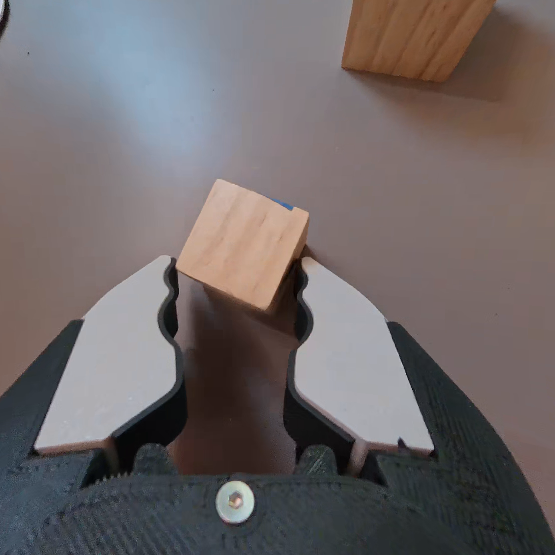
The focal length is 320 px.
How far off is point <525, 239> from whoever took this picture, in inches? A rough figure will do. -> 6 in
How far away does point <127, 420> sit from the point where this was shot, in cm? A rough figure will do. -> 6 cm
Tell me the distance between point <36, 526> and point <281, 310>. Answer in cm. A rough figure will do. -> 12 cm
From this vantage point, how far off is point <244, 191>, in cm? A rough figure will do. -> 12 cm
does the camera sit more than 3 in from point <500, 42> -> yep
